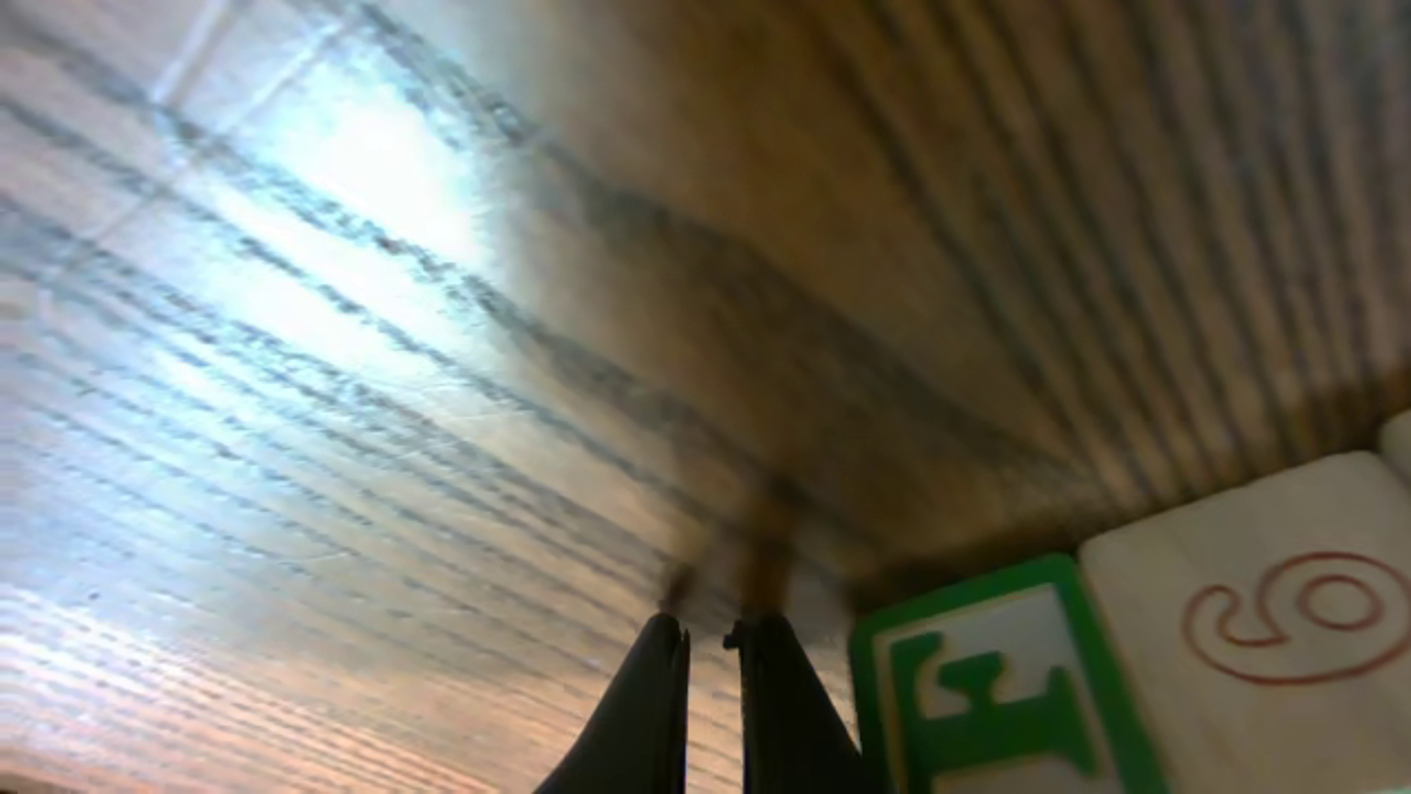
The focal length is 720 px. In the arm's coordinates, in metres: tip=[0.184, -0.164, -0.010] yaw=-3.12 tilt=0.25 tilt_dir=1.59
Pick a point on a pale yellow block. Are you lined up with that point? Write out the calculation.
Pale yellow block: pixel (1271, 698)
Going straight down, the gripper lands at: (701, 632)
Offset right in the picture: about 0.052 m
Offset up in the picture: about 0.025 m, ignoring height (the point only appears below the landing spot because of the viewpoint)
Picture right, in the arm's axes = (cos(yaw), sin(yaw)) = (cos(-3.12), sin(-3.12)) = (-1.000, -0.022)
Picture up, in the arm's axes = (-sin(yaw), cos(yaw)) = (0.022, -1.000)
Move = offset right * picture right + offset up * picture up = 0.052 * (-1.000, -0.022) + 0.025 * (0.022, -1.000) = (-0.051, -0.026) m
Target = tip + move = (0.184, -0.164) + (-0.051, -0.026) = (0.133, -0.190) m
Distance to move = sqrt((-0.051)^2 + (-0.026)^2) = 0.057 m
Lined up (within 0.02 m)? 0.057 >= 0.02, so no
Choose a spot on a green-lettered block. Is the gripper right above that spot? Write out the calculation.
Green-lettered block: pixel (997, 713)
Going straight down, the gripper lands at: (701, 632)
Offset right in the picture: about 0.030 m
Offset up in the picture: about 0.014 m, ignoring height (the point only appears below the landing spot because of the viewpoint)
Picture right, in the arm's axes = (cos(yaw), sin(yaw)) = (cos(-3.12), sin(-3.12)) = (-1.000, -0.022)
Picture up, in the arm's axes = (-sin(yaw), cos(yaw)) = (0.022, -1.000)
Move = offset right * picture right + offset up * picture up = 0.030 * (-1.000, -0.022) + 0.014 * (0.022, -1.000) = (-0.030, -0.015) m
Target = tip + move = (0.184, -0.164) + (-0.030, -0.015) = (0.154, -0.179) m
Distance to move = sqrt((-0.030)^2 + (-0.015)^2) = 0.034 m
Lined up (within 0.02 m)? 0.034 >= 0.02, so no
